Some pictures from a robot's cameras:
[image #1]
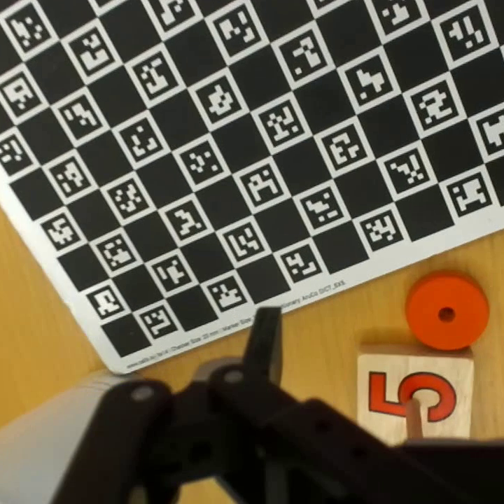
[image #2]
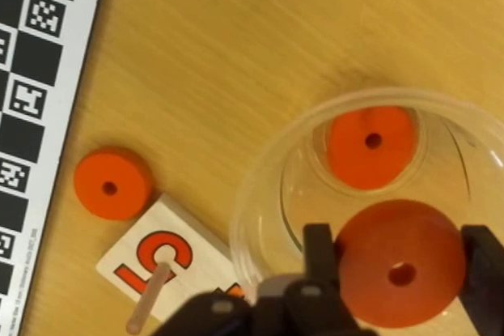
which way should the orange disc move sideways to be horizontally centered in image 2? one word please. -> right
